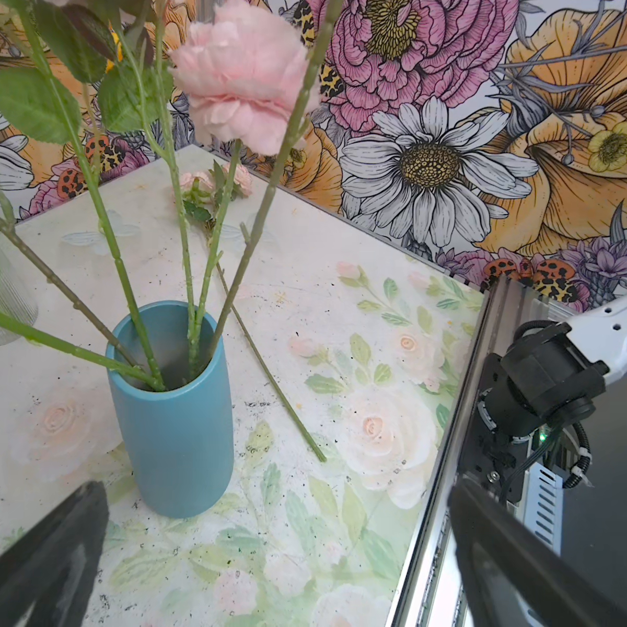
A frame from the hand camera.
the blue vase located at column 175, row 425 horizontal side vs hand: left
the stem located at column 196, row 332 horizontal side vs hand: left
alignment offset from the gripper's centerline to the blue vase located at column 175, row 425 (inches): left 3, down 3
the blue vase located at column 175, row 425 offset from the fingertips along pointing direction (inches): 4
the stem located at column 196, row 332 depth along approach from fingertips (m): 0.14
